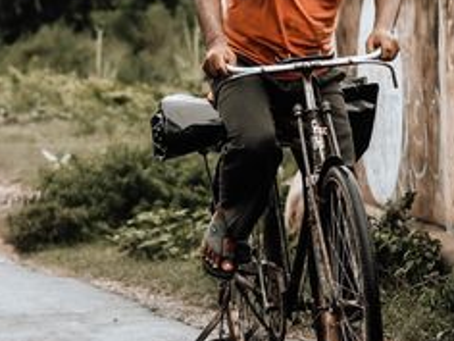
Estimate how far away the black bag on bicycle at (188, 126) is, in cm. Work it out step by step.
Edges: (150, 128), (224, 128)
Actual size ~ 27.4 cm
Apparent size = 224 - 150 = 74 px
Focal length ~ 2080 px
Depth = focal length * actual size / apparent size = 2080 * 27.4 / 74 = 770.2 cm
